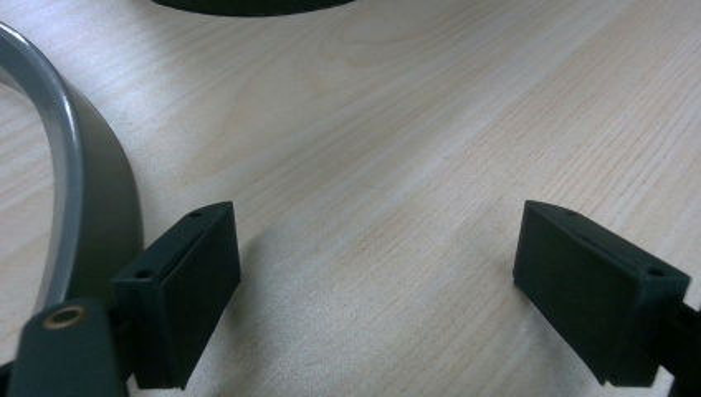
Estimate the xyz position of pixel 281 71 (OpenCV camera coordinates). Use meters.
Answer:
(-0.027, -0.051, 0.143)

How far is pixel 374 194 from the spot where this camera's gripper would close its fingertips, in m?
0.010

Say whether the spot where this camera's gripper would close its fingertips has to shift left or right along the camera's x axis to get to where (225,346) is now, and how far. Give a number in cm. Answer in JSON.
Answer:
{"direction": "left", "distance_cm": 4.2}

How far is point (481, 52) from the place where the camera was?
0.150 m

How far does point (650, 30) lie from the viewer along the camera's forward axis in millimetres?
157

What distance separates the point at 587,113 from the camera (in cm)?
13.4

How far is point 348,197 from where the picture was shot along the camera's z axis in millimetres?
116

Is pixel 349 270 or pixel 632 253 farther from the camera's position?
pixel 349 270

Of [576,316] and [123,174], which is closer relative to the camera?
[576,316]

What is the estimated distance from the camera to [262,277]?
0.338ft

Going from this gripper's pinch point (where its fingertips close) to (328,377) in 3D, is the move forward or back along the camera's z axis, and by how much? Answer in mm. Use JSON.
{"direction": "back", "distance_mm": 23}

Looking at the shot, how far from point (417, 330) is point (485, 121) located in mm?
79

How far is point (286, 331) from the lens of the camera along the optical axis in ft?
0.315

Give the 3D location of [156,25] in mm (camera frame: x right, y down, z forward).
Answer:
(-85, -76, 157)

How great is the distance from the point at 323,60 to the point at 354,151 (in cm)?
4.7

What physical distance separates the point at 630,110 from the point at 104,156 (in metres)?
0.183

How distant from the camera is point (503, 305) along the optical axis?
10.0 cm

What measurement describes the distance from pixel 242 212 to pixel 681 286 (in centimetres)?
10.4

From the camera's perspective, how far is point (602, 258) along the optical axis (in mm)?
65

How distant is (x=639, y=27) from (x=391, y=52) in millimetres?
113

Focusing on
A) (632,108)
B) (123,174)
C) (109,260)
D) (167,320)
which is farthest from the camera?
(632,108)

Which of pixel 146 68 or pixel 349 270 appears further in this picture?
pixel 146 68

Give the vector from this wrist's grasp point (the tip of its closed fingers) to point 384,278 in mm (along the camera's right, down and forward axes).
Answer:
(0, 15, -10)

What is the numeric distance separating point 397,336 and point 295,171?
6.1 cm

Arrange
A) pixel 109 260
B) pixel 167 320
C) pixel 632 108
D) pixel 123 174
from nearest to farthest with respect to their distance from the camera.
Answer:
1. pixel 167 320
2. pixel 109 260
3. pixel 123 174
4. pixel 632 108

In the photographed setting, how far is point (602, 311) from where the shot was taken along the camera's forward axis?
0.066 m

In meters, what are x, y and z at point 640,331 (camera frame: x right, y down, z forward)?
(0.049, 0.022, 0.060)
